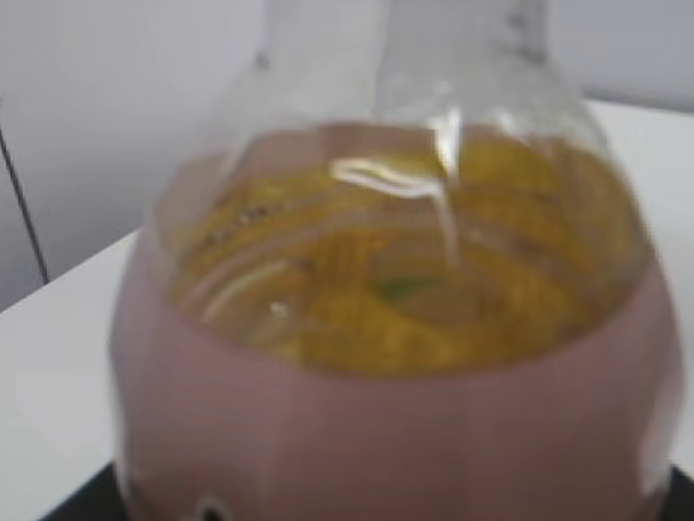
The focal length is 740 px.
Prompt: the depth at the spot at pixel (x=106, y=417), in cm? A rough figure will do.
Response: 36 cm

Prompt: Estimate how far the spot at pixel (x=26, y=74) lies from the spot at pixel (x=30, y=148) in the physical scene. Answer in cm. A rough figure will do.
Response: 5 cm

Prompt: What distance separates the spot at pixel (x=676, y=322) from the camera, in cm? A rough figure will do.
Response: 38 cm

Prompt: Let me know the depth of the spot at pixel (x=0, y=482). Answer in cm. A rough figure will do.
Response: 33 cm

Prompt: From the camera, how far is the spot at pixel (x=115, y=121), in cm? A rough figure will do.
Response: 56 cm

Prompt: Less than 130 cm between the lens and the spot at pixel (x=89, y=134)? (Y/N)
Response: Y

